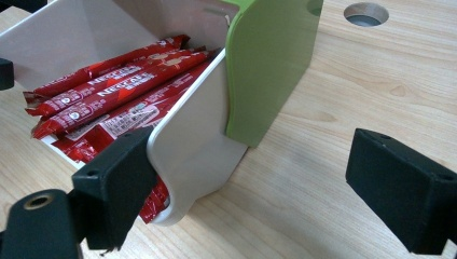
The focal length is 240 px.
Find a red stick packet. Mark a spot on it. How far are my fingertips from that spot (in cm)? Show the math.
Where the fingertips would meet: pixel (246, 143), depth ~ 11.2 cm
Red stick packet: pixel (87, 72), depth ~ 16.2 cm
Ahead = object depth - fingertip depth = 16.2 - 11.2 = 5.0 cm
Right of the fingertips ~ -10.6 cm
Down from the fingertips ~ -4.6 cm
Distance = sqrt(ahead**2 + right**2 + down**2) = sqrt(5.0**2 + (-10.6)**2 + (-4.6)**2) = 12.6 cm
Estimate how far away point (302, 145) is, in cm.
20.1
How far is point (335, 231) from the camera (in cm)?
16.3
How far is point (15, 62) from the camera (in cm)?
14.5
